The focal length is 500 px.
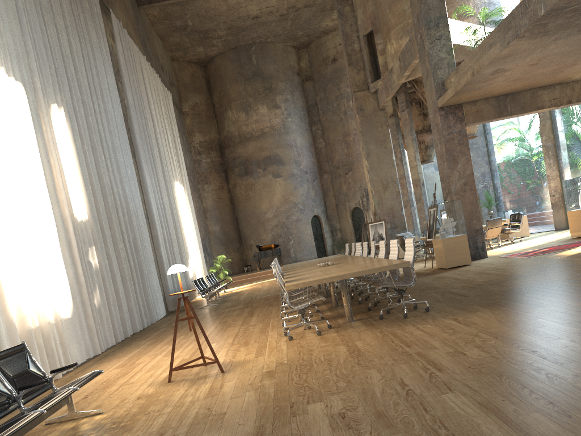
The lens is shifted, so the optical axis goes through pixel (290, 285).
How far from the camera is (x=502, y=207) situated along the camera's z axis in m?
29.5

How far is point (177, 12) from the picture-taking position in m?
20.5

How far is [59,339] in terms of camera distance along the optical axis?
7.17 meters

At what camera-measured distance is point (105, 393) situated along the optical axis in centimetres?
571

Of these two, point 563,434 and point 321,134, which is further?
point 321,134

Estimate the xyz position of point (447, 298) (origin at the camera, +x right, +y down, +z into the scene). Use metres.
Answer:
(2.37, 0.20, 7.51)

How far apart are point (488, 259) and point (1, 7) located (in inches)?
427

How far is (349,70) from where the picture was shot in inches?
747

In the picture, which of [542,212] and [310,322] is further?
[542,212]

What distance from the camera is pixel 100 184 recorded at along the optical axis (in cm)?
1028

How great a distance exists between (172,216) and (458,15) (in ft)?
35.3

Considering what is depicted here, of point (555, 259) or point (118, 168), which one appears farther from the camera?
point (118, 168)

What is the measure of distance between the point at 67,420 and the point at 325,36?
25.4 metres

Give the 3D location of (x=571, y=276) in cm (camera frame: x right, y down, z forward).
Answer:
(411, -13, 731)

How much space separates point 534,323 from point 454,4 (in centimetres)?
1323

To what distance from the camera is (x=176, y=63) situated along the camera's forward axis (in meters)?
25.3

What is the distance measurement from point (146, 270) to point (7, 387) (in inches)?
329

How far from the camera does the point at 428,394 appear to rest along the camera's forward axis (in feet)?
11.7

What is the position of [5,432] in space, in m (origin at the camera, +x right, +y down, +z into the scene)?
(-1.83, 0.95, 3.20)

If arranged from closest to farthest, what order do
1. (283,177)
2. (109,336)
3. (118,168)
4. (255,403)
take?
(255,403), (109,336), (118,168), (283,177)

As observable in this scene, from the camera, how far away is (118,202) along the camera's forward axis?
11141mm

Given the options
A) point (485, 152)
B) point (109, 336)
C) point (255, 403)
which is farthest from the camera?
point (485, 152)

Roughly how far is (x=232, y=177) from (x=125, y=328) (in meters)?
17.9
